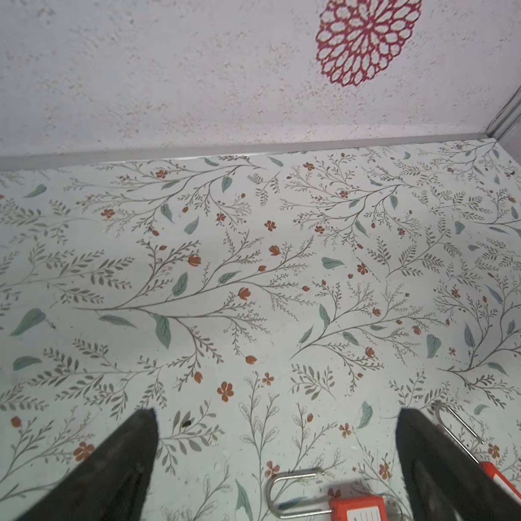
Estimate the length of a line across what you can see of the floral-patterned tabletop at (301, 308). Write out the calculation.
Physical size: about 44.3 cm
Opposite edges: (301, 153), (301, 496)
Size in the image = 496 - 153 = 343 px
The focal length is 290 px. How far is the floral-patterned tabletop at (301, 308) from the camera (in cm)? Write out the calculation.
Distance = focal length * physical size / size in the image = 290 * 44.3 / 343 = 37.5 cm
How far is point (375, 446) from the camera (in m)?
0.300
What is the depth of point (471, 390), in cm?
35.2
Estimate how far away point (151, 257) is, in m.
0.358
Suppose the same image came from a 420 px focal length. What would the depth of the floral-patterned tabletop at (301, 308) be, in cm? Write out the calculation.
Distance = focal length * physical size / size in the image = 420 * 44.3 / 343 = 54.2 cm
